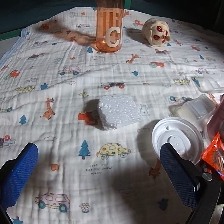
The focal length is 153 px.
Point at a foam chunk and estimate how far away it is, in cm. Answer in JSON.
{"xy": [118, 111], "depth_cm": 24.1}
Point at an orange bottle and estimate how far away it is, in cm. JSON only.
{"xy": [109, 13], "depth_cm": 32.2}
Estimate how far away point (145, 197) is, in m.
0.17
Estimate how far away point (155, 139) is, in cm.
22.9
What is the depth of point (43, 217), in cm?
15.0
